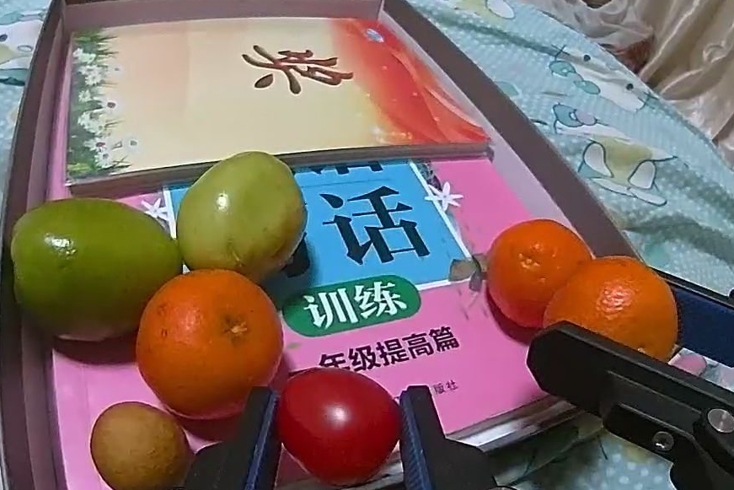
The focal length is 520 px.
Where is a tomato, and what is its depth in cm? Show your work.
Location: (339, 425)
Opposite edges: (338, 368), (338, 486)
Apparent size = 486 - 368 = 118 px
Physical size ≈ 2.6 cm
Depth = focal length · physical size / apparent size = 520 · 2.6 / 118 = 11.5 cm
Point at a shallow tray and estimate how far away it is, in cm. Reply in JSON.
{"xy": [32, 424], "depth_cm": 11.9}
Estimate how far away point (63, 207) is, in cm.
13.4
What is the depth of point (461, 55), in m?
0.28
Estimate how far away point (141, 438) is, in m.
0.11
